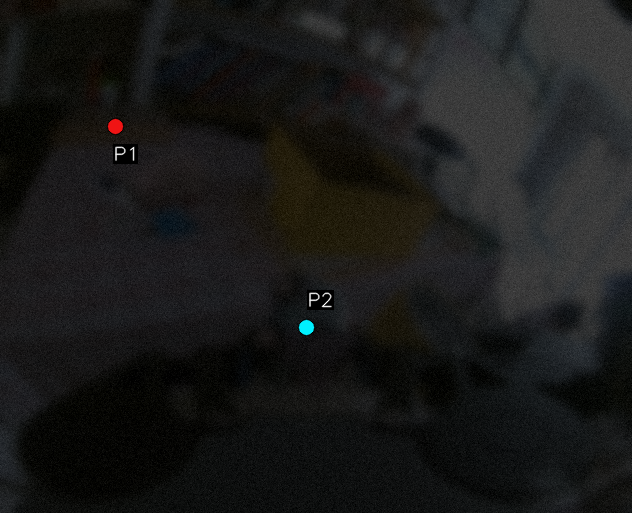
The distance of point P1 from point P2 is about 59.9 cm.
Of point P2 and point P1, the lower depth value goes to point P2.
